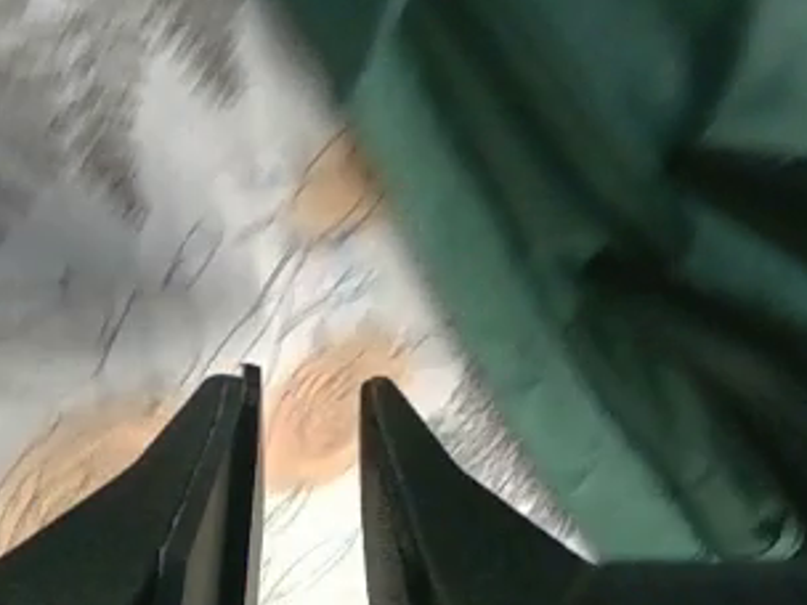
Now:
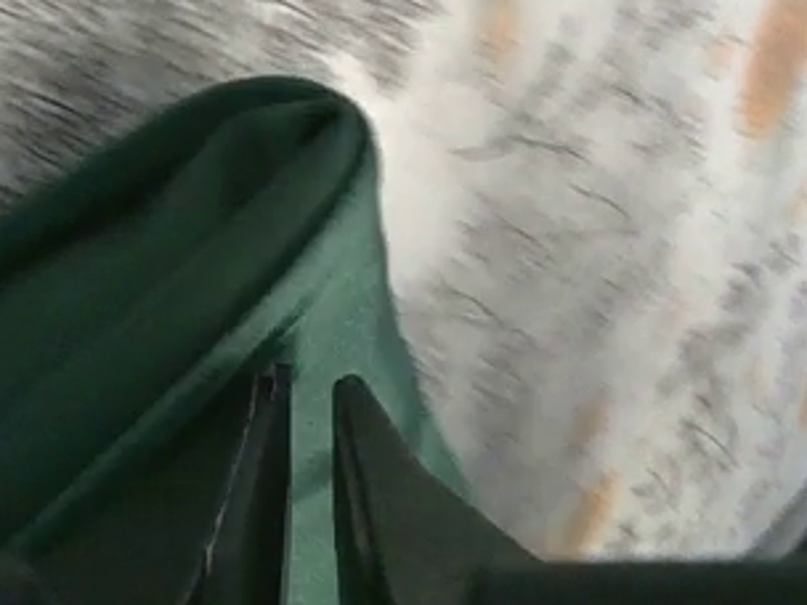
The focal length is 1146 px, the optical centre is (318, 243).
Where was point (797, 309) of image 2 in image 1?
out of view
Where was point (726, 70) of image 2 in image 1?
out of view
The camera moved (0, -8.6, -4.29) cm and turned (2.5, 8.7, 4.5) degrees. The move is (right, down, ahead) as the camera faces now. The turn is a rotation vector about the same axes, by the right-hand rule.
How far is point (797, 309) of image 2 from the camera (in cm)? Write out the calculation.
In image 1: out of view, so can't triangulate
Depth by eye ≈ 42.5 cm
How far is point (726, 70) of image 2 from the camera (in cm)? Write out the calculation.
In image 1: out of view, so can't triangulate
Depth by eye ≈ 29.9 cm
